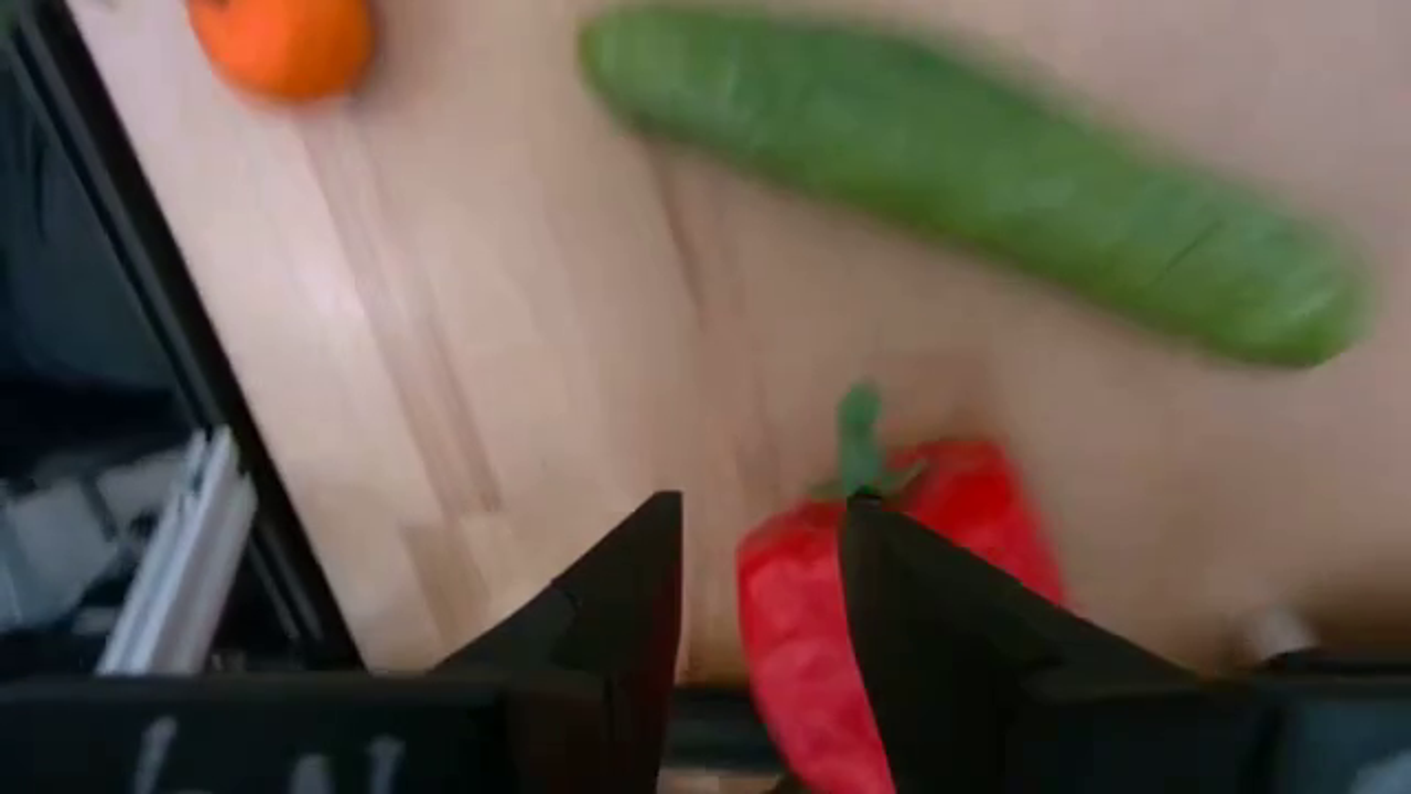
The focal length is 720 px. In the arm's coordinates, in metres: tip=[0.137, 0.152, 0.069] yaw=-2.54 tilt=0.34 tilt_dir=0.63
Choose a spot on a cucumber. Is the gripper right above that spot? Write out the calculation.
Cucumber: at (849, 111)
Spot straight below the gripper: (853, 360)
Error right in the picture ≈ 0.000 m
Error up in the picture ≈ 0.058 m
Picture right, in the arm's axes = (cos(yaw), sin(yaw)) = (cos(-2.54), sin(-2.54)) = (-0.824, -0.566)
Picture up, in the arm's axes = (-sin(yaw), cos(yaw)) = (0.566, -0.824)
Move = error right · picture right + error up · picture up = 0.000 · (-0.824, -0.566) + 0.058 · (0.566, -0.824) = (0.033, -0.048) m
New position = tip + move = (0.137, 0.152) + (0.033, -0.048) = (0.170, 0.104) m
Length of the move = √(0.033² + (-0.048)²) = 0.058 m
Lined up (within 0.02 m)? 0.058 ≥ 0.02, so no
